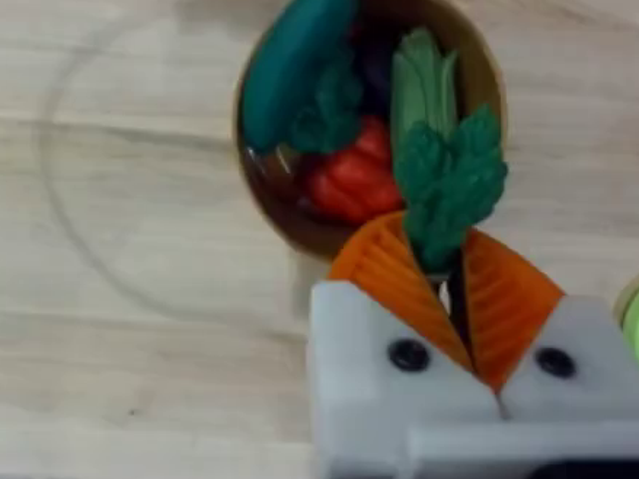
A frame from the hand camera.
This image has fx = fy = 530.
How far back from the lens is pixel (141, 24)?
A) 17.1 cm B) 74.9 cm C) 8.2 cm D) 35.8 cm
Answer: D
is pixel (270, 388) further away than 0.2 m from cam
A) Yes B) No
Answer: A
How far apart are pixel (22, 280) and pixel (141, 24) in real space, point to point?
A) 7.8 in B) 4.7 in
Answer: A
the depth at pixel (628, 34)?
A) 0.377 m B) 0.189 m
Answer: A
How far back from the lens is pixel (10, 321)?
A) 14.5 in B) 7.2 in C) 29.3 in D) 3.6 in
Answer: A
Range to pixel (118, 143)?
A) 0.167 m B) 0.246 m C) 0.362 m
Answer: C
